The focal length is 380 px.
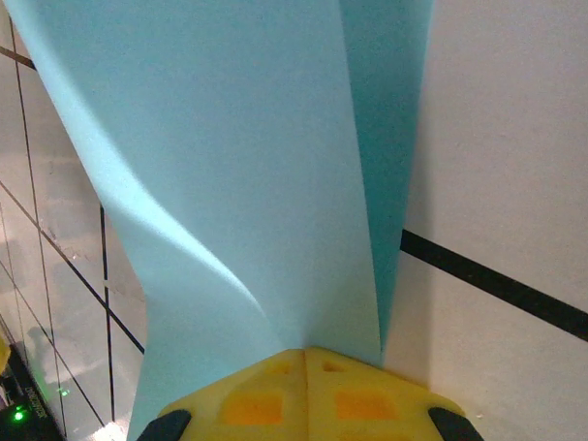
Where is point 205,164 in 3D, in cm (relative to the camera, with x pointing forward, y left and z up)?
(9.0, 2.1, 1.3)

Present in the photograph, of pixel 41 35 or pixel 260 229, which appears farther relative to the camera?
pixel 41 35

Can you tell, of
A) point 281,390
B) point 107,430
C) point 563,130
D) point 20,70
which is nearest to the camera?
point 563,130

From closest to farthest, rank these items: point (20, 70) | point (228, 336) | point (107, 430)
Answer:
1. point (228, 336)
2. point (20, 70)
3. point (107, 430)

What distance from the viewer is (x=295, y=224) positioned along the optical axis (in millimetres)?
76

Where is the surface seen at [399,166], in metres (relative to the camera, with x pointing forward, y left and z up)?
(0.058, -0.016, 0.008)

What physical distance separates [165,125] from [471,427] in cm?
9.0

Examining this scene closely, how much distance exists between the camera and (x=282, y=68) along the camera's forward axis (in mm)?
68

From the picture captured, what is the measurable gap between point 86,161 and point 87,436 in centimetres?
22.3

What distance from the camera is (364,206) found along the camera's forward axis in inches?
2.52

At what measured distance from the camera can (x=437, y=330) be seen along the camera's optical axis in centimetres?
6.1

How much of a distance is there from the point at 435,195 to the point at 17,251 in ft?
1.011

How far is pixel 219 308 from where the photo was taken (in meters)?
0.103

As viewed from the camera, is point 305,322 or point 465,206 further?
point 305,322

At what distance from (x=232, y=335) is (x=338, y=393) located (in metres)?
0.042

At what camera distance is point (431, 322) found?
0.203ft

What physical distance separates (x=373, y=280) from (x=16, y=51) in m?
0.193

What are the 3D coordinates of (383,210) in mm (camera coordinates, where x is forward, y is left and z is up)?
(62, -14, 2)

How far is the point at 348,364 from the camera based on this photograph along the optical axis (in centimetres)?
7.9

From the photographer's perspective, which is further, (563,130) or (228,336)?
(228,336)

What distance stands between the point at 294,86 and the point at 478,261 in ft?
0.136

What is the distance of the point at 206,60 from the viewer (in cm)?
7.9

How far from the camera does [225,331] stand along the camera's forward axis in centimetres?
10.4
